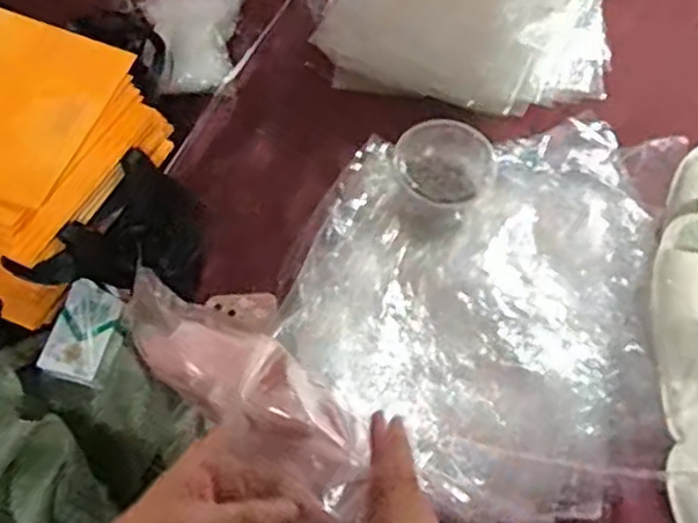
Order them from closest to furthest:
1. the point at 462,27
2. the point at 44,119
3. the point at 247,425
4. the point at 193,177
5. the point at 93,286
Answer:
the point at 247,425 → the point at 44,119 → the point at 93,286 → the point at 193,177 → the point at 462,27

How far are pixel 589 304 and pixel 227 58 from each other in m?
0.538

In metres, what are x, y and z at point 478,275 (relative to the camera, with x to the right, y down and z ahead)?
(0.141, 0.016, 0.804)

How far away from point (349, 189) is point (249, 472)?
0.511 metres

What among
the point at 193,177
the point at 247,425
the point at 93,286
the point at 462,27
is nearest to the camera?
the point at 247,425

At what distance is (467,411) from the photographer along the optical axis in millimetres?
736

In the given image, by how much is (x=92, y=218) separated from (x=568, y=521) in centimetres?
55.0

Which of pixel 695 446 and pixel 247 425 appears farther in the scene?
pixel 695 446

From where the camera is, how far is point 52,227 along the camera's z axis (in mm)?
713

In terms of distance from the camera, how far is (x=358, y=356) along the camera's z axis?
751 mm

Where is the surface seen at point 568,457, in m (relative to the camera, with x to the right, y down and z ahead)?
(0.209, 0.186, 0.702)

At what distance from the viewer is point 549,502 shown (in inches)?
27.27

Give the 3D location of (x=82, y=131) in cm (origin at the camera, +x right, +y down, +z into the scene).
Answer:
(-26.2, -12.8, 72.5)

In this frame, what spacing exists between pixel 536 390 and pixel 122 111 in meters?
0.504

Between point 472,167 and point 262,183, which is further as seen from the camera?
point 262,183

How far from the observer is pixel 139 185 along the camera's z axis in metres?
0.779

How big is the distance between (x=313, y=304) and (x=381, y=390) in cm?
11.3

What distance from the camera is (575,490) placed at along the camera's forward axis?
69.8cm

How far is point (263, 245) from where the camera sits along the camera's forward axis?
89.3cm

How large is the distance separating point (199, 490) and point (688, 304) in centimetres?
58.6

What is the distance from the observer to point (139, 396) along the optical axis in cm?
80.1

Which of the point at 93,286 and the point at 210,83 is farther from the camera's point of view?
the point at 210,83

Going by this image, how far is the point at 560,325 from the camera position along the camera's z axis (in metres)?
0.760
